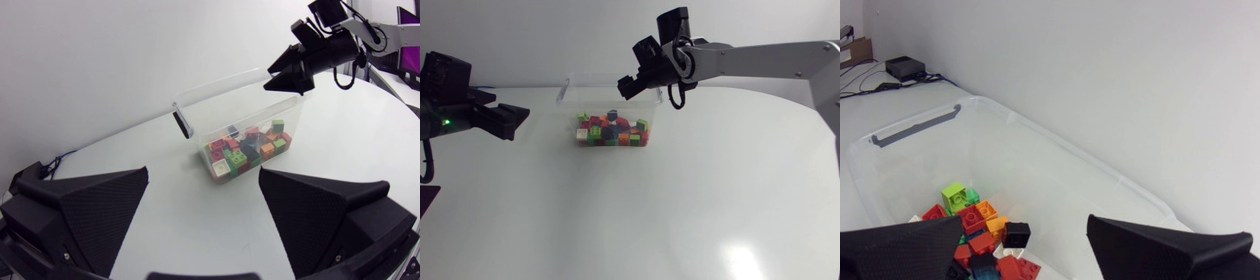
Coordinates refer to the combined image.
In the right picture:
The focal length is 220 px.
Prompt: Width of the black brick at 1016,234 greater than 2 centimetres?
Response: yep

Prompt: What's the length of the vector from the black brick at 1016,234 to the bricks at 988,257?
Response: approx. 4.8 centimetres

